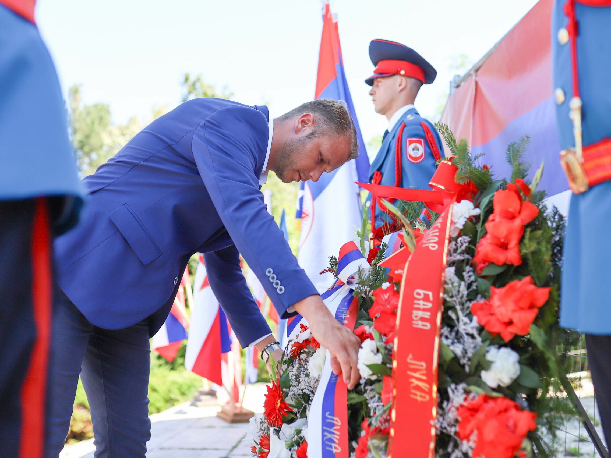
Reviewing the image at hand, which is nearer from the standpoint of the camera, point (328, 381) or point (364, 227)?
point (328, 381)

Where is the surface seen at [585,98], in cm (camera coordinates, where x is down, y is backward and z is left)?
(-25, -91, -53)

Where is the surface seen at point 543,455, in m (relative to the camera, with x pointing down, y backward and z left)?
(0.48, -1.01, -0.50)

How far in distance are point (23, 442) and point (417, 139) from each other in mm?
2450

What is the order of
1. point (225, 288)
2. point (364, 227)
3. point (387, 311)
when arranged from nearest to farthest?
point (387, 311) < point (364, 227) < point (225, 288)

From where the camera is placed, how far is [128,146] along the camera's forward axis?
1.77m

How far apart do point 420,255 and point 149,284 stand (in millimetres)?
908

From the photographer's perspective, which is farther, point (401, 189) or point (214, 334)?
point (214, 334)

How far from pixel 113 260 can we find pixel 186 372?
26.5 ft

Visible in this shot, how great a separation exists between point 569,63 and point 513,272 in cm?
46

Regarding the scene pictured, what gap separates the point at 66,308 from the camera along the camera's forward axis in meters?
1.48

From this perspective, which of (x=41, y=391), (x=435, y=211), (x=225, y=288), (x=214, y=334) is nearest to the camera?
(x=41, y=391)

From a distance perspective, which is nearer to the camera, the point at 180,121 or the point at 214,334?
the point at 180,121

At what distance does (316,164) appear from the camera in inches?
79.2

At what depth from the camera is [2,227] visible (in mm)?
686

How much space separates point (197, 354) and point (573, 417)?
13.5 feet

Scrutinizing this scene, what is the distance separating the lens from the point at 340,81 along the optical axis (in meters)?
4.22

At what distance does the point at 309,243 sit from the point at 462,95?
5.54ft

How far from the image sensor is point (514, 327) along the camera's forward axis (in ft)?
3.24

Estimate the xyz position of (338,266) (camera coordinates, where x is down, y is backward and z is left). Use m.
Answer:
(0.12, -1.58, -0.11)

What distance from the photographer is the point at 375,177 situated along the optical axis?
119 inches

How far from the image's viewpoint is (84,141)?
25.6 m

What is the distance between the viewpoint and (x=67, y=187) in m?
0.71
